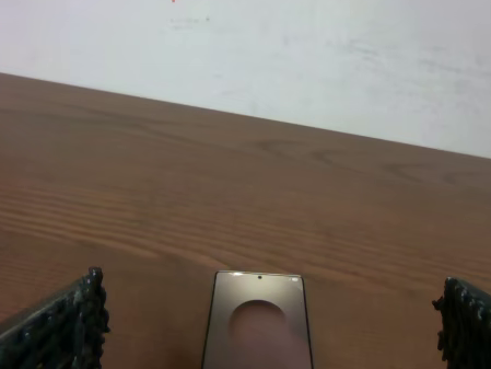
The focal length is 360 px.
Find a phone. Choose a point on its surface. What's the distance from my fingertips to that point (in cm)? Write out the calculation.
Where the fingertips would meet: pixel (279, 298), depth: about 9.5 cm
Phone: pixel (256, 339), depth: about 26.5 cm
Ahead = object depth - fingertip depth = 26.5 - 9.5 = 17.0 cm
Right of the fingertips: about -1.9 cm
Down from the fingertips: about 9.1 cm
Total distance = sqrt(ahead^2 + right^2 + down^2) = sqrt(17.0^2 + (-1.9)^2 + 9.1^2) = 19.4 cm
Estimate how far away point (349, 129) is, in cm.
60.8
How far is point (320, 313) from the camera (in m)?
0.29
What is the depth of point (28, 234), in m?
0.31
